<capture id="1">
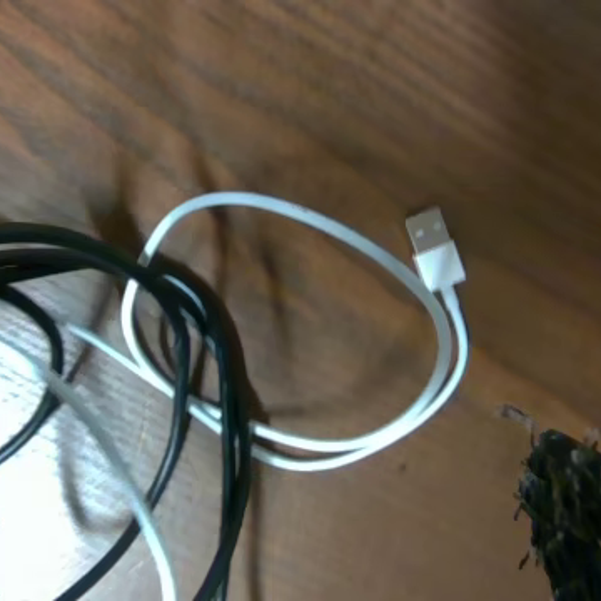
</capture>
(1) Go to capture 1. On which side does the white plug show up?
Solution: Right.
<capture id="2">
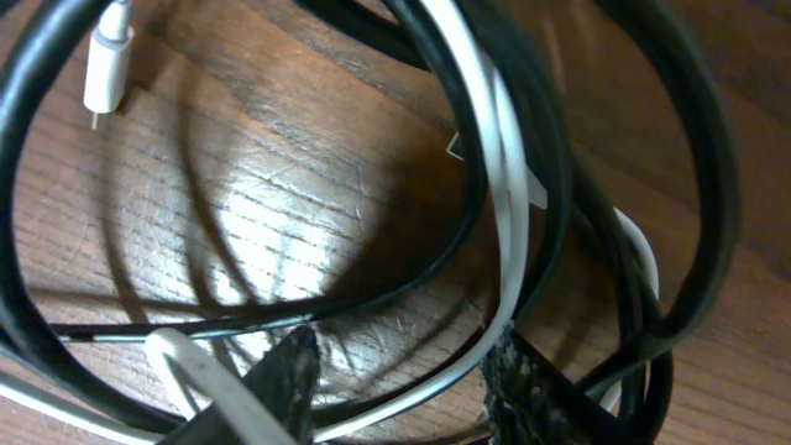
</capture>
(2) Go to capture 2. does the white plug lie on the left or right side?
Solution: Left.
